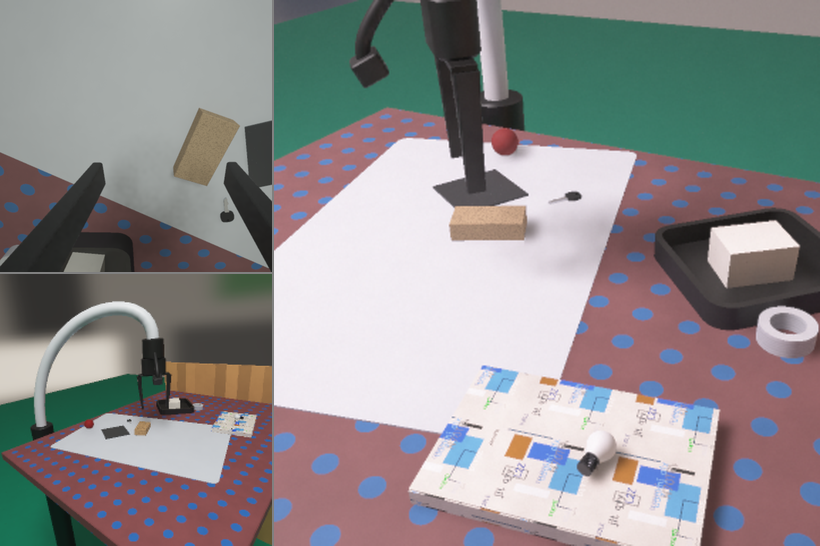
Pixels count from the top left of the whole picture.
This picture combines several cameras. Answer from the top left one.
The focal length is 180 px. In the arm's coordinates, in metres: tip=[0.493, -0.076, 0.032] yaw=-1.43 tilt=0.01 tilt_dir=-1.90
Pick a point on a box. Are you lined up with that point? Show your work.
Box: at (204, 146)
Where the gripper would land: (163, 125)
Gap right in the picture: about 0.047 m
Gap up in the picture: about -0.019 m
Picture right, in the arm's axes = (cos(yaw), sin(yaw)) = (cos(-1.43), sin(-1.43)) = (0.140, -0.990)
Picture up, in the arm's axes = (-sin(yaw), cos(yaw)) = (0.990, 0.140)
Move = gap right * picture right + gap up * picture up = 0.047 * (0.140, -0.990) + (-0.019) * (0.990, 0.140) = (-0.012, -0.049) m
Target = tip + move = (0.493, -0.076) + (-0.012, -0.049) = (0.481, -0.125) m
Length of the move = sqrt((-0.012)^2 + (-0.049)^2) = 0.050 m
Lined up (within 0.02 m)? 0.050 >= 0.02, so no
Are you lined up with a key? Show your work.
Key: at (226, 213)
Where the gripper would land: (163, 125)
Gap right in the picture: about 0.094 m
Gap up in the picture: about -0.140 m
Picture right, in the arm's axes = (cos(yaw), sin(yaw)) = (cos(-1.43), sin(-1.43)) = (0.140, -0.990)
Picture up, in the arm's axes = (-sin(yaw), cos(yaw)) = (0.990, 0.140)
Move = gap right * picture right + gap up * picture up = 0.094 * (0.140, -0.990) + (-0.140) * (0.990, 0.140) = (-0.125, -0.113) m
Target = tip + move = (0.493, -0.076) + (-0.125, -0.113) = (0.368, -0.189) m
Length of the move = sqrt((-0.125)^2 + (-0.113)^2) = 0.169 m
Lined up (within 0.02 m)? 0.169 >= 0.02, so no
